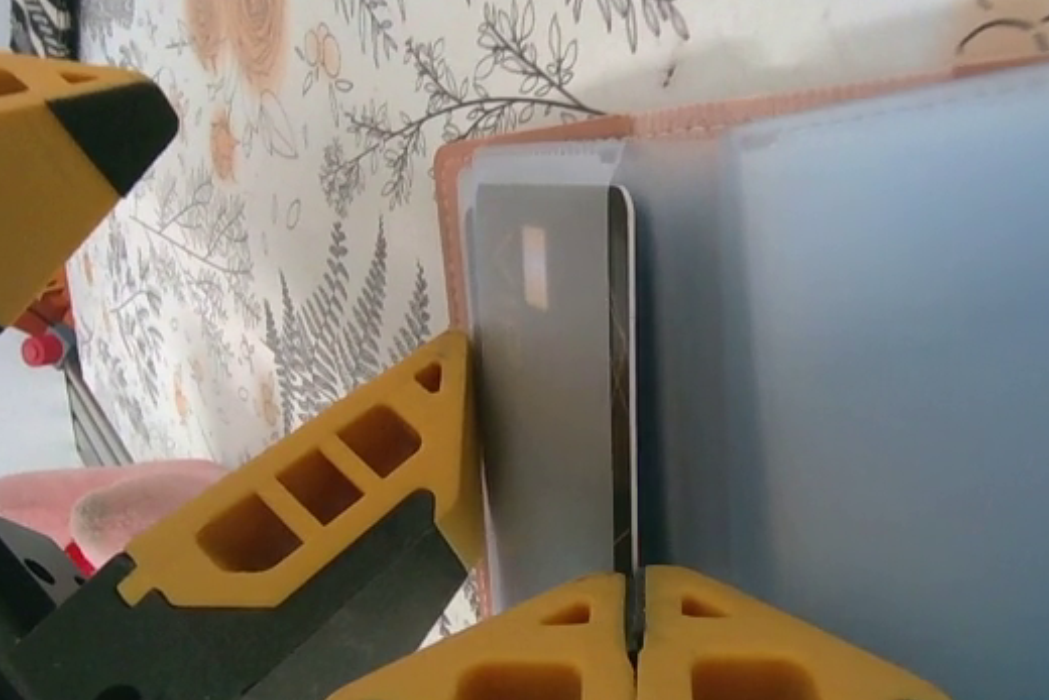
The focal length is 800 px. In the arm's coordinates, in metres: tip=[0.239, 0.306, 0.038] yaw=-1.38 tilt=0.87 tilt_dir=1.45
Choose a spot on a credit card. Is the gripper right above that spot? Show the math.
Credit card: at (624, 366)
Where the gripper would land: (719, 570)
Offset right in the image ~ -0.011 m
Offset up in the image ~ 0.026 m
Image right, in the arm's axes = (cos(yaw), sin(yaw)) = (cos(-1.38), sin(-1.38)) = (0.190, -0.982)
Image up, in the arm's axes = (-sin(yaw), cos(yaw)) = (0.982, 0.190)
Move = offset right * image right + offset up * image up = -0.011 * (0.190, -0.982) + 0.026 * (0.982, 0.190) = (0.023, 0.016) m
New position = tip + move = (0.239, 0.306) + (0.023, 0.016) = (0.262, 0.322) m
Length of the move = sqrt(0.023**2 + 0.016**2) = 0.028 m
Lined up (within 0.02 m)? 0.028 >= 0.02, so no
